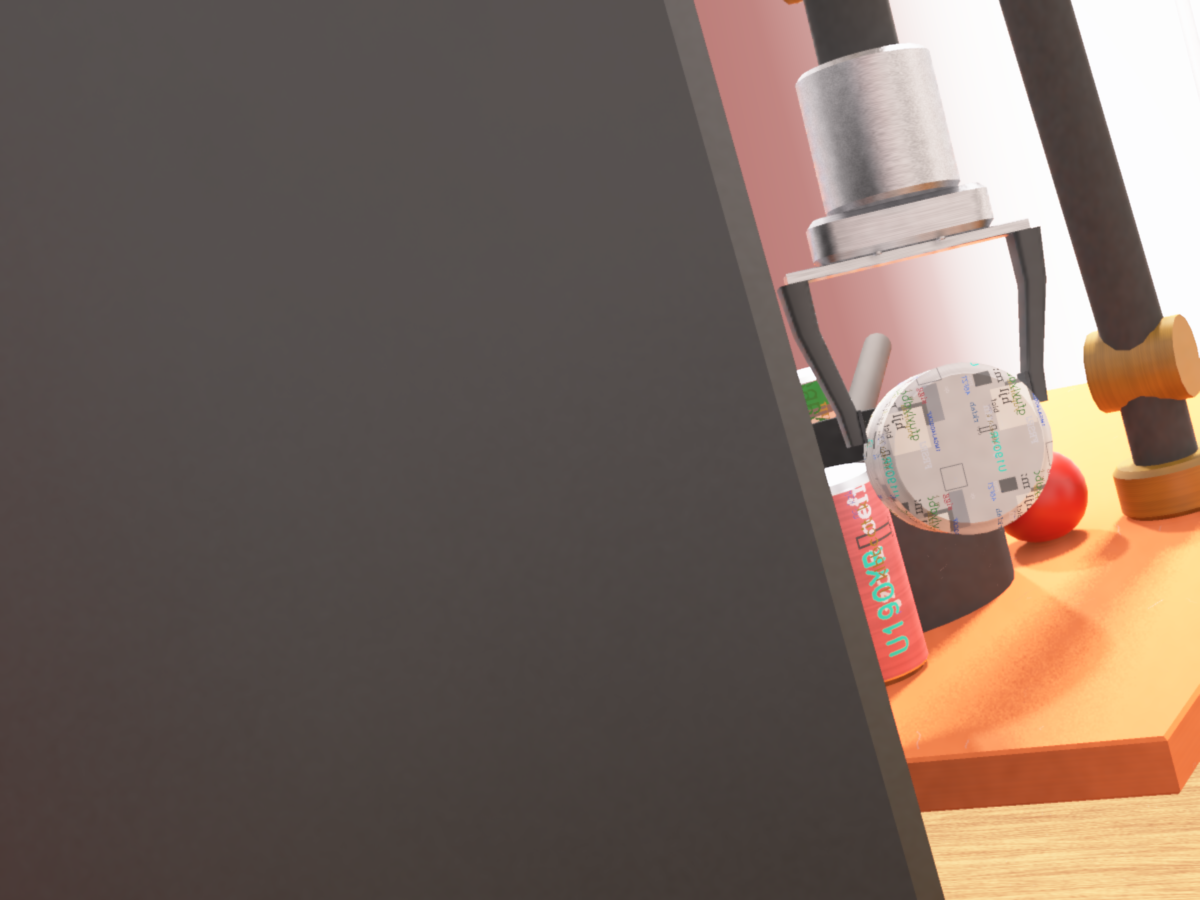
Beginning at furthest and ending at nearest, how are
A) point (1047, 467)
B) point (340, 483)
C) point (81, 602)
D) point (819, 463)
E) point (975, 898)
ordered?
point (975, 898) > point (1047, 467) > point (81, 602) > point (340, 483) > point (819, 463)

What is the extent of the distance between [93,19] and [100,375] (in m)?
0.143

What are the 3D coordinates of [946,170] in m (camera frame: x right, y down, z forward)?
(0.180, -0.145, 1.045)

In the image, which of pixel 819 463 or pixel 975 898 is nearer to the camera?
pixel 819 463

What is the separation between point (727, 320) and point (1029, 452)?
1.296 feet

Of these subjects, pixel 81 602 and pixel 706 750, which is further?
pixel 81 602

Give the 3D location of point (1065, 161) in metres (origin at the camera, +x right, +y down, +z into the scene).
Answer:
(0.302, -0.187, 1.310)

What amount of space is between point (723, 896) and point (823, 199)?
0.453 meters

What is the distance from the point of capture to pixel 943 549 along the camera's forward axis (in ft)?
4.100

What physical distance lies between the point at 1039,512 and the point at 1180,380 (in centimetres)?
12.6

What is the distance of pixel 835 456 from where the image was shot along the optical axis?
56.09 inches

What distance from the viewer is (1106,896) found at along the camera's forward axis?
305.7cm

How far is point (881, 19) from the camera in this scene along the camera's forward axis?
3.462ft

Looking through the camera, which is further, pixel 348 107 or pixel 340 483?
pixel 340 483

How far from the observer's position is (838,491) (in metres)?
1.142

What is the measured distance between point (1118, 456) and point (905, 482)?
0.609 metres

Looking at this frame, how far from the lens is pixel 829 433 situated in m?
1.423

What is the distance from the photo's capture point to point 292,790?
2.721ft

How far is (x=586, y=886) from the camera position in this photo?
76.5 cm

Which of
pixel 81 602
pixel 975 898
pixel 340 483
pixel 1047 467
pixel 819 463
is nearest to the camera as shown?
pixel 819 463

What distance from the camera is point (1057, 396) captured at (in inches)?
74.88

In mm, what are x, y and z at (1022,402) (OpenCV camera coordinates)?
(214, -24, 1020)

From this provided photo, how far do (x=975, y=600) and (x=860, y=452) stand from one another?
189 millimetres
